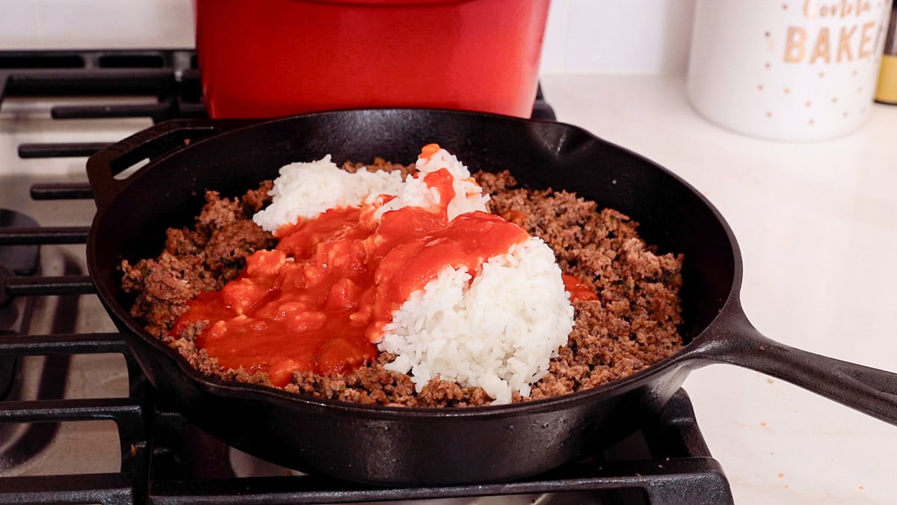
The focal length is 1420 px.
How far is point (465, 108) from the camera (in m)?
0.816
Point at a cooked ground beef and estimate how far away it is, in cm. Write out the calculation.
Location: (548, 217)
Edge pixels: (126, 289), (678, 302)
Apparent size = sqrt((678 - 126)**2 + (302 - 289)**2) = 552 px
Actual size ~ 27.5 cm
Depth = focal length * actual size / apparent size = 1420 * 27.5 / 552 = 70.7 cm
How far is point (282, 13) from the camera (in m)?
0.758
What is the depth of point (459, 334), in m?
0.652
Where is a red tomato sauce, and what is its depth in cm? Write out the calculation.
Location: (338, 285)
Edge pixels: (201, 347), (494, 215)
Apparent size = sqrt((494 - 201)**2 + (347 - 215)**2) = 321 px
Actual size ~ 15.3 cm
Depth = focal length * actual size / apparent size = 1420 * 15.3 / 321 = 67.7 cm
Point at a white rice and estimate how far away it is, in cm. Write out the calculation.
Location: (454, 303)
Edge pixels: (296, 162), (546, 365)
Apparent size = sqrt((546 - 296)**2 + (365 - 162)**2) = 322 px
Actual size ~ 14.9 cm
Depth = focal length * actual size / apparent size = 1420 * 14.9 / 322 = 65.7 cm
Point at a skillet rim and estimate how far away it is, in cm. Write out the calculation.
Location: (404, 412)
Edge pixels: (90, 268), (745, 318)
Apparent size = sqrt((745 - 90)**2 + (318 - 268)**2) = 657 px
Actual size ~ 25.9 cm
Depth = focal length * actual size / apparent size = 1420 * 25.9 / 657 = 56.0 cm
